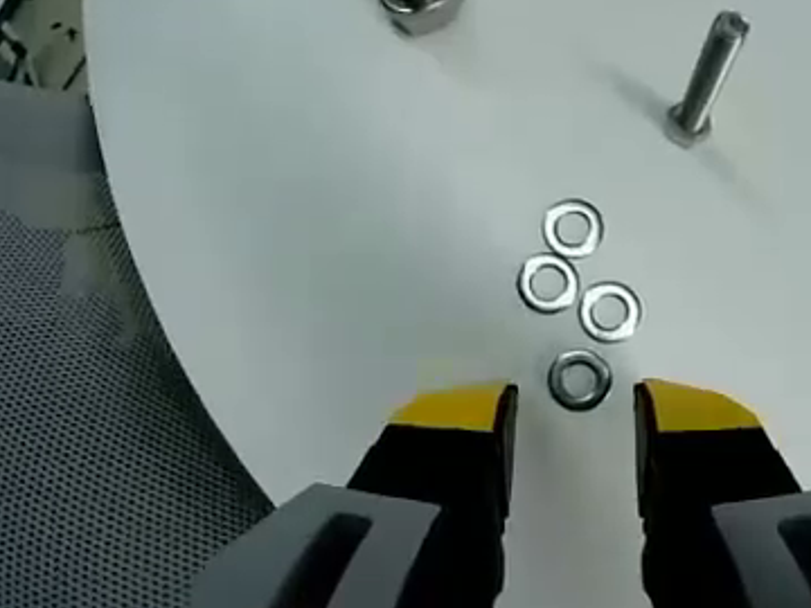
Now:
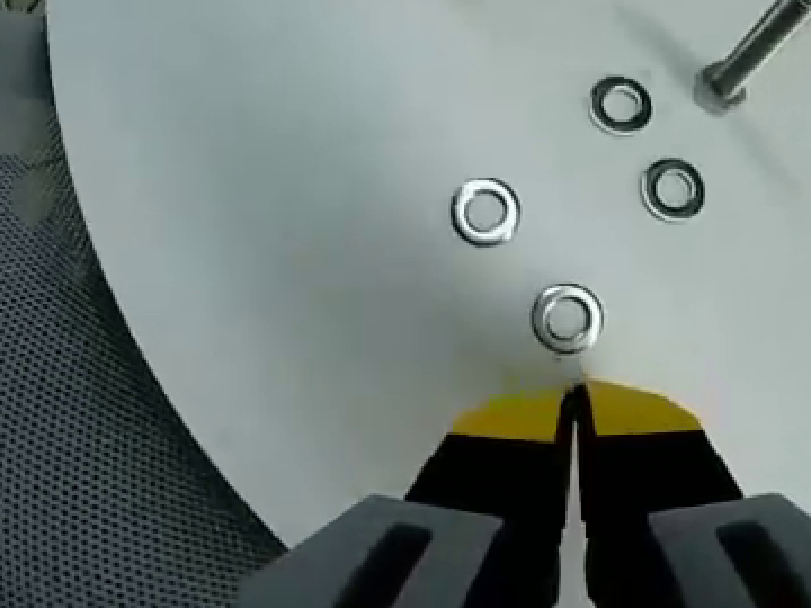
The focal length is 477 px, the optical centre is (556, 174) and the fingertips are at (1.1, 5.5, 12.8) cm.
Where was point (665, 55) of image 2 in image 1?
[639, 101]
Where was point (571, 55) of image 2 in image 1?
[553, 109]
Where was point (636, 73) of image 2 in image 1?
[612, 119]
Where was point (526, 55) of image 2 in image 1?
[515, 113]
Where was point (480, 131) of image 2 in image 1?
[482, 183]
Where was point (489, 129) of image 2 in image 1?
[489, 180]
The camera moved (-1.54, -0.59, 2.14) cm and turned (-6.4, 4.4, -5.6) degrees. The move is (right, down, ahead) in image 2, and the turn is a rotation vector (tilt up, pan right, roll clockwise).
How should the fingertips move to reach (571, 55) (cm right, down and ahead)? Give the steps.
In image 1: (553, 109)
Lens distortion: small
With the camera's turn undone = (553, 109) rotated by (6.4, -4.4, 5.6) degrees = (525, 52)
Parallax in x = 525 − 571 = -46 px
Pixels from centre = 525 − 556 = -31 px
Depth = (focal length × move right − pixels from centre × move ahead) ÷ parallax = (477 × (-1.54) − (-31) × 2.14) ÷ (-46) = (-734.58 − (-66.34)) ÷ (-46) = -668.24 ÷ (-46) = 14.5 cm
Right of the camera = (x − centre x) × depth ÷ focal length = (571 − 556) × 14.5 ÷ 477 = 0.5 cm
Down from the camera = (y − centre y) × depth ÷ focal length = (55 − 174) × 14.5 ÷ 477 = -3.6 cm
Offset = (right, down, depth) − fingertips = (0.5, -3.6, 14.5) − (1.1, 5.5, 12.8) = (-0.6, -9.1, 1.7) cm
If I closed now, would that point be between the fingertips? no
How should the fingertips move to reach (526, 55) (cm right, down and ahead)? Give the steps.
In image 1: (515, 113)
Lens distortion: small
With the camera's turn undone = (515, 113) rotated by (6.4, -4.4, 5.6) degrees = (486, 51)
Parallax in x = 486 − 526 = -40 px
Pixels from centre = 486 − 556 = -70 px
Depth = (focal length × move right − pixels from centre × move ahead) ÷ parallax = (477 × (-1.54) − (-70) × 2.14) ÷ (-40) = (-734.58 − (-149.8)) ÷ (-40) = -584.78 ÷ (-40) = 14.6 cm
Right of the camera ≈ -1.0 cm
Down from the camera ≈ -3.8 cm
Offset = (right, down, depth) − fingertips = (-1.0, -3.8, 14.6) − (1.1, 5.5, 12.8) = (-2.1, -9.3, 1.8) cm
If I closed now, would that point be between the fingertips? no
